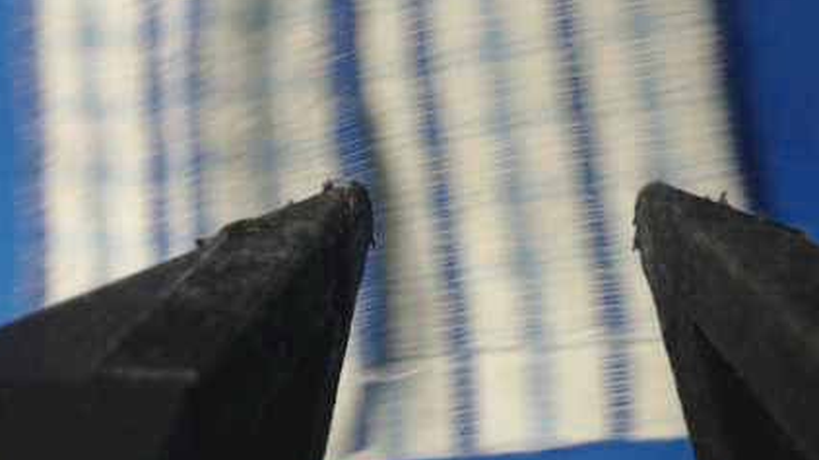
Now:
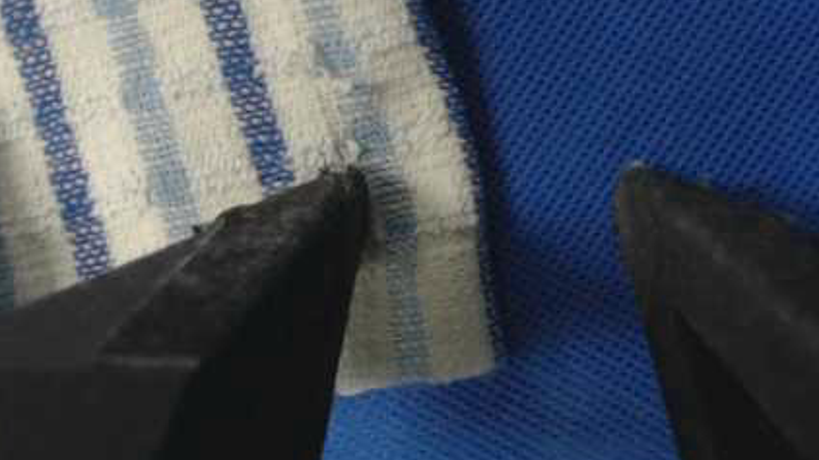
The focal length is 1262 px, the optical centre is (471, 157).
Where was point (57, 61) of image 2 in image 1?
[453, 160]
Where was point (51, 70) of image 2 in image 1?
[447, 167]
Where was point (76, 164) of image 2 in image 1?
[458, 237]
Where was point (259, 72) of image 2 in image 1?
[604, 183]
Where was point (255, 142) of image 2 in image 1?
[596, 234]
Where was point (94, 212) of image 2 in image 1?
[467, 274]
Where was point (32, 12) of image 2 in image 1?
[438, 123]
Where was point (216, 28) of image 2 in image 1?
[575, 147]
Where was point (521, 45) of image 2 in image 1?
[804, 182]
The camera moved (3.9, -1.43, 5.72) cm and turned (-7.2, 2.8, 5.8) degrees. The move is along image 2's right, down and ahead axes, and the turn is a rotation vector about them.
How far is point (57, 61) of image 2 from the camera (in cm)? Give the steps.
Match in image 1: (453, 160)
Lens distortion: small
With the camera's turn undone = (453, 160) rotated by (7.2, -2.8, -5.8) degrees = (383, 6)
Parallax in x = 383 - 57 = 326 px
Pixels from centre = 383 - 471 = -88 px
Depth = (focal length * move right - pixels from centre * move ahead) / parallax = (1262 * 3.9 - (-88) * 5.72) / 326 = (4921.8 - (-503.36)) / 326 = 5425.16 / 326 = 16.6 cm
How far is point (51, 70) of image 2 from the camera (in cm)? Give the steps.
Match in image 1: (447, 167)
Lens distortion: small
With the camera's turn undone = (447, 167) rotated by (7.2, -2.8, -5.8) degrees = (378, 13)
Parallax in x = 378 - 51 = 327 px
Pixels from centre = 378 - 471 = -93 px
Depth = (focal length * move right - pixels from centre * move ahead) / parallax = (1262 * 3.9 - (-93) * 5.72) / 327 = (4921.8 - (-531.96)) / 327 = 5453.76 / 327 = 16.7 cm
